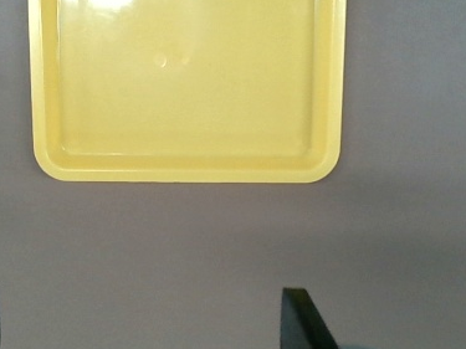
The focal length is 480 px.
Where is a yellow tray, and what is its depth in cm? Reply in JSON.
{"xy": [188, 57], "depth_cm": 53.9}
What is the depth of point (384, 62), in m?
0.53
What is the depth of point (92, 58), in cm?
54.3
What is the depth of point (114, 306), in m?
0.58
